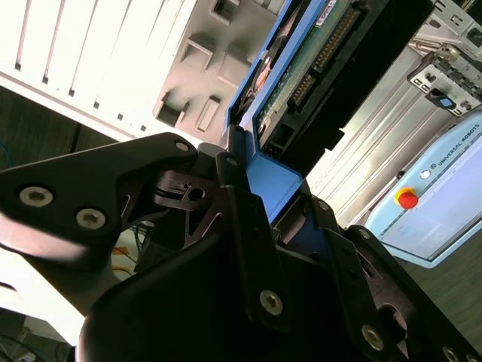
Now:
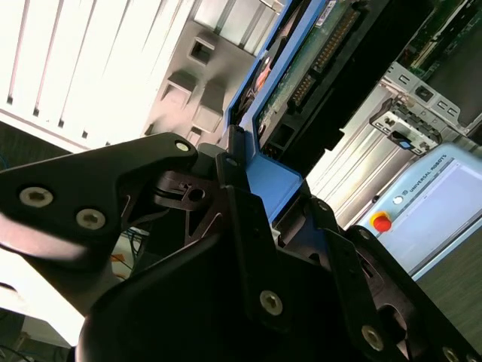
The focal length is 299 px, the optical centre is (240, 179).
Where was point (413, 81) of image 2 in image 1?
[466, 22]
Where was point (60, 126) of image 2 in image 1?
[71, 95]
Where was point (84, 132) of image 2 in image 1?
[96, 102]
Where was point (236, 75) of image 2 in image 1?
[259, 38]
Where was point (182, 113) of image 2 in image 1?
[201, 80]
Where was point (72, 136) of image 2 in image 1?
[83, 106]
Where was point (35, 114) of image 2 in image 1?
[45, 82]
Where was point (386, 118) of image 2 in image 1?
[427, 73]
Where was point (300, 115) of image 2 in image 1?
moved
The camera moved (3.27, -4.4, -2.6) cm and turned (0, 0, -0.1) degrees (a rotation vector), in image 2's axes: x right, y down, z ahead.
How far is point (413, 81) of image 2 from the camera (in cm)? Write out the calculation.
Same point in image 1: (466, 22)
Lens distortion: small
With the camera's turn undone = (466, 22) rotated by (0, 0, 0.1) degrees = (466, 22)
Parallax in y = 22 - 81 = -59 px
Pixels from centre = 22 - 179 = -157 px
Depth = (focal length * move down - pixels from centre * move ahead) / parallax = (299 * (-4.4) - (-157) * (-2.6)) / (-59) = (-1315.6 - 408.2) / (-59) = -1723.8 / (-59) = 29.2 cm
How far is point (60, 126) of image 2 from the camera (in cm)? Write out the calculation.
Same point in image 1: (71, 95)
Lens distortion: small
With the camera's turn undone = (71, 95) rotated by (0, 0, 0.1) degrees = (71, 95)
Parallax in y = 95 - 126 = -31 px
Pixels from centre = 95 - 179 = -84 px
Depth = (focal length * move down - pixels from centre * move ahead) / parallax = (299 * (-4.4) - (-84) * (-2.6)) / (-31) = (-1315.6 - 218.4) / (-31) = -1534 / (-31) = 49.5 cm
